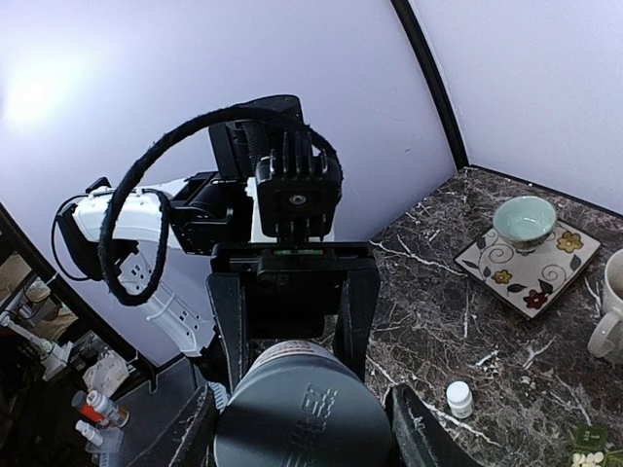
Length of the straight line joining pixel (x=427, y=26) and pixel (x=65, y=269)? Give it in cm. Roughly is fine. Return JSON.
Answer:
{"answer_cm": 100}
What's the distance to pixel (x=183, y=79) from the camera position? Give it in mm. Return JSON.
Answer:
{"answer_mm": 578}
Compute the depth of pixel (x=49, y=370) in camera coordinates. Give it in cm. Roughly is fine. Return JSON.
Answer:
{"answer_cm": 97}
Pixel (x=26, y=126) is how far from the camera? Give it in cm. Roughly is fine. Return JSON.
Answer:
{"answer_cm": 49}
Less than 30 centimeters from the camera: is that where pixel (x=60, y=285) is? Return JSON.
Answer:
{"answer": false}
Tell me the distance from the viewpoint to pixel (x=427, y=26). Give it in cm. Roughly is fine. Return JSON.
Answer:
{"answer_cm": 65}
